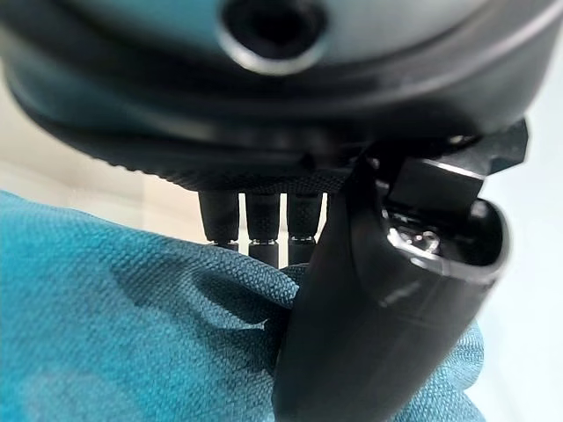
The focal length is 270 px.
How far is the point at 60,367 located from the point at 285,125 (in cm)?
10.2

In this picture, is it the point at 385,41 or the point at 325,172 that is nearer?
the point at 385,41

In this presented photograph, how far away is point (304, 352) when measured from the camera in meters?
0.085

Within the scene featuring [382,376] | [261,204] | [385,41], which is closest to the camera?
[385,41]

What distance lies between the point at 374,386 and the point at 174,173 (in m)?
0.085

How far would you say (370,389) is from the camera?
0.078m

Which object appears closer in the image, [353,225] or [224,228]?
[353,225]

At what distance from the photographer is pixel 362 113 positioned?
5.8 cm

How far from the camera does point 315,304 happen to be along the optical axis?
0.264 feet

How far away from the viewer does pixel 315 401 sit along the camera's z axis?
0.085 metres

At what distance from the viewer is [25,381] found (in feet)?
0.262

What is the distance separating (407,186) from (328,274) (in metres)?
0.032

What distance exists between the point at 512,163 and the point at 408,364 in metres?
0.060

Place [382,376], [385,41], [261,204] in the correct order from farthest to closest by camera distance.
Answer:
[261,204]
[382,376]
[385,41]

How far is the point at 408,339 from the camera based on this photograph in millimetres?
66

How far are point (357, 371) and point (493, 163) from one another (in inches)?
2.63

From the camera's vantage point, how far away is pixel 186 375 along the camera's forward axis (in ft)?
0.279

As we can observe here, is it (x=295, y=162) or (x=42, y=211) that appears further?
(x=42, y=211)

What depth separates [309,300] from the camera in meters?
0.083

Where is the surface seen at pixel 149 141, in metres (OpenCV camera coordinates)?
(-0.036, -0.020, 0.066)

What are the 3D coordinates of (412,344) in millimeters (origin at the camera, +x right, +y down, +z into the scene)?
(30, 31, 67)

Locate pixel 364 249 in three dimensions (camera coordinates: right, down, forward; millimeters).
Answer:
(18, 7, 66)
